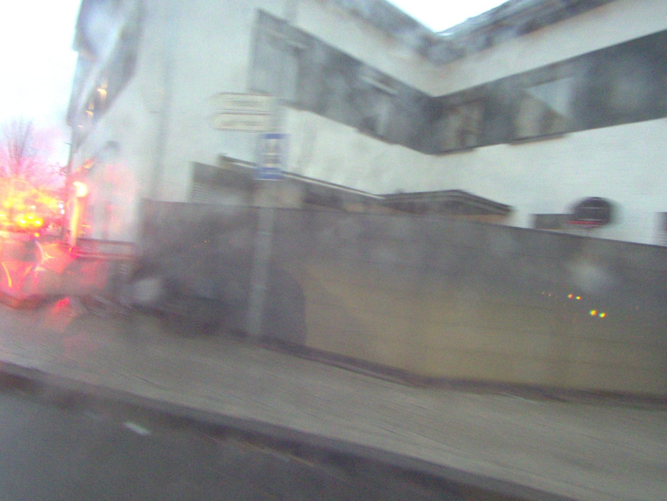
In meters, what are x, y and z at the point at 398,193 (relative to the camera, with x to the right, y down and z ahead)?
(1.81, -1.52, 11.43)

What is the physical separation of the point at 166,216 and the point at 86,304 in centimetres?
202

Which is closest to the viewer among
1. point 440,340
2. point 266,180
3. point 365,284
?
point 440,340

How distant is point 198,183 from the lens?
8341 millimetres

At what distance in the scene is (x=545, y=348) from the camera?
5.01 m

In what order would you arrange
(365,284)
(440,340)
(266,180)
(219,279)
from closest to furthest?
(440,340) < (365,284) < (266,180) < (219,279)

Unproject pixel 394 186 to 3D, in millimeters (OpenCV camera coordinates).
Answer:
(1698, -1720, 11554)

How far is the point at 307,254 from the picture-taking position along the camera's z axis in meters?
5.73

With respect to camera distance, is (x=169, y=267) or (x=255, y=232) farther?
(x=169, y=267)

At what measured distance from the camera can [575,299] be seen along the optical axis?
505 cm

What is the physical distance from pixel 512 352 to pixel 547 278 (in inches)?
38.4

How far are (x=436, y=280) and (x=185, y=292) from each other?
4214 mm

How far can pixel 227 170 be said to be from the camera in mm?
8644

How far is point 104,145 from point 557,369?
39.6ft

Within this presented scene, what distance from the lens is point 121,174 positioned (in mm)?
9114

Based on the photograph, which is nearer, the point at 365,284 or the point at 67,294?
the point at 365,284

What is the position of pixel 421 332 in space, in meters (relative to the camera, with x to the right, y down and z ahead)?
(1.04, 0.93, 4.84)

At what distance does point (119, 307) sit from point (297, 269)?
390 centimetres

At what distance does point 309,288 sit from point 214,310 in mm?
1536

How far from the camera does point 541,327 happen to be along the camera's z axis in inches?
197

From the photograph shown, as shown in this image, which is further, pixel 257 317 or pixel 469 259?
pixel 257 317

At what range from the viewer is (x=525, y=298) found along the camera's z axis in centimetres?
499

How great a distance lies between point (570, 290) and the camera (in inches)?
199
